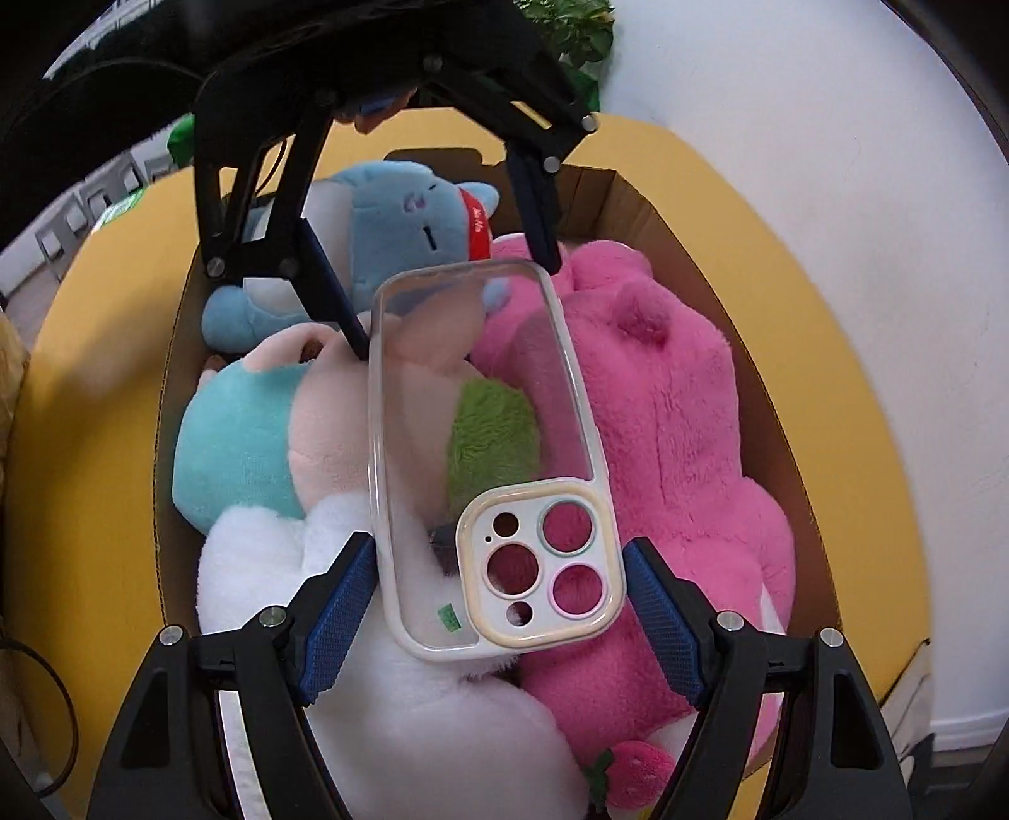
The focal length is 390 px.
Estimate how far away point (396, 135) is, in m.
0.439
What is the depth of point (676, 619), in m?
0.075
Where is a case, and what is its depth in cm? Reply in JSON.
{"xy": [492, 455], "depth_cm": 14.7}
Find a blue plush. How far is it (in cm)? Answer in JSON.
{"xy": [403, 209], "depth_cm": 19.5}
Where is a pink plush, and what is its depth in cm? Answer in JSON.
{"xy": [669, 442], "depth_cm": 16.2}
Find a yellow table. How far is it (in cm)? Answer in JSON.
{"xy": [813, 302], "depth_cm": 43.4}
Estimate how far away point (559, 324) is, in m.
0.147
